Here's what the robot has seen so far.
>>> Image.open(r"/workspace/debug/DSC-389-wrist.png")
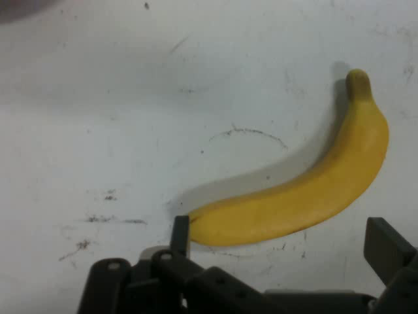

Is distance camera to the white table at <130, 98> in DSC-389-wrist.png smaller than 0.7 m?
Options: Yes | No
Yes
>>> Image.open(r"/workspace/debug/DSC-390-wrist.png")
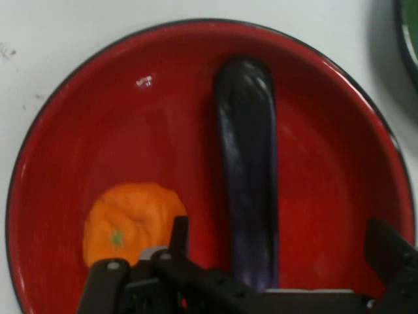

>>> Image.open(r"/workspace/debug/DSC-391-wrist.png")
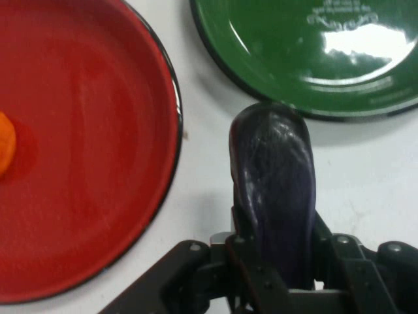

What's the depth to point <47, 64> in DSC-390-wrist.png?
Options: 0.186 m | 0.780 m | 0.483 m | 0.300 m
0.300 m
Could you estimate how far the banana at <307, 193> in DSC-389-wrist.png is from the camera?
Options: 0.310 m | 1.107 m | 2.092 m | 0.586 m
0.310 m
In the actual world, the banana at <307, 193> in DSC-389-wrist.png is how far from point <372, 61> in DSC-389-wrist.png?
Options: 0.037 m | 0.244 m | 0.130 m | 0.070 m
0.130 m
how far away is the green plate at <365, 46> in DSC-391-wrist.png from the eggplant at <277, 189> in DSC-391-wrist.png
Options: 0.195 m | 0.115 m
0.195 m
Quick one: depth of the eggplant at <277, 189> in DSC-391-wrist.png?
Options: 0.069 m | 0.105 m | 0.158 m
0.158 m
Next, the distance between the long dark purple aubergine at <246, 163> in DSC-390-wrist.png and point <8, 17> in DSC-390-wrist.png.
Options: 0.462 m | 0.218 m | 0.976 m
0.218 m
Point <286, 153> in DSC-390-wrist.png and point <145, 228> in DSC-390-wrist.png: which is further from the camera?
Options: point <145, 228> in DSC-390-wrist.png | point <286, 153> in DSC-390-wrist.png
point <286, 153> in DSC-390-wrist.png
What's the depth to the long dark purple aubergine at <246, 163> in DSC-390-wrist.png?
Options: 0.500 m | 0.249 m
0.249 m
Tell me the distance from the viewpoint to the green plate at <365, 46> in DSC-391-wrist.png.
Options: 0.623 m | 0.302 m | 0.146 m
0.302 m
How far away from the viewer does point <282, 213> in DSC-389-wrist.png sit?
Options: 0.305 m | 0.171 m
0.305 m
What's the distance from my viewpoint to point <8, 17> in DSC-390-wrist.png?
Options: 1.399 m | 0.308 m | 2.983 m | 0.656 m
0.308 m
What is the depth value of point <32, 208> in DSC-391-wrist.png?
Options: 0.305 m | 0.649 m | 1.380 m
0.305 m
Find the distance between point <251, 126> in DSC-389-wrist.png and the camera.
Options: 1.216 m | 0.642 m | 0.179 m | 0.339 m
0.339 m
